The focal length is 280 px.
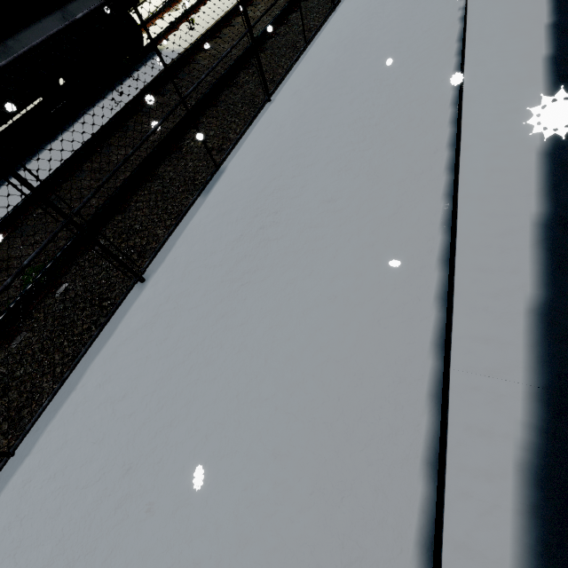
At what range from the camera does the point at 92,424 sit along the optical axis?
2871 mm

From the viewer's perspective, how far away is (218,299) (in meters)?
3.53

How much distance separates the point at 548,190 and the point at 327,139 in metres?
2.88

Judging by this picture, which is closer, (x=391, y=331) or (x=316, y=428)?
(x=316, y=428)

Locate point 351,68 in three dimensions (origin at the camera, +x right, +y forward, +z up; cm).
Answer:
(128, 537, 407)

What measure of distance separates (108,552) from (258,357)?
6.68ft

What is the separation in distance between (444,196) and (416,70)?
11.2 ft

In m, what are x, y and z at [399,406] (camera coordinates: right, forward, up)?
(0.99, 2.44, -1.05)

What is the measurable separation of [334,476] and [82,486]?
2.33m

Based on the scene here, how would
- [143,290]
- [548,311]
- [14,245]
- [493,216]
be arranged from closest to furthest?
[548,311] < [493,216] < [143,290] < [14,245]

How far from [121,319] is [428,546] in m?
3.53

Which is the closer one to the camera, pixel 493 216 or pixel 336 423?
pixel 336 423

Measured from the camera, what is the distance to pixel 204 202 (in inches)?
165

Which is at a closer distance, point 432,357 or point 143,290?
point 432,357

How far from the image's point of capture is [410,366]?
2574 millimetres

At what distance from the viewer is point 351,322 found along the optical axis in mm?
2955

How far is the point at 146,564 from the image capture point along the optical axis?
2.31 metres

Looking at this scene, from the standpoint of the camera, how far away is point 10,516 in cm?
252

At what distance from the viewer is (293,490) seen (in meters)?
2.30

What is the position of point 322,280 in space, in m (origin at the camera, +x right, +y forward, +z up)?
(0.45, 3.31, 0.05)

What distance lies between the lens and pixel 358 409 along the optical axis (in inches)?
98.4

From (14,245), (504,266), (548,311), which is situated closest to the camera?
(548,311)

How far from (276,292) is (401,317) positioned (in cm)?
141
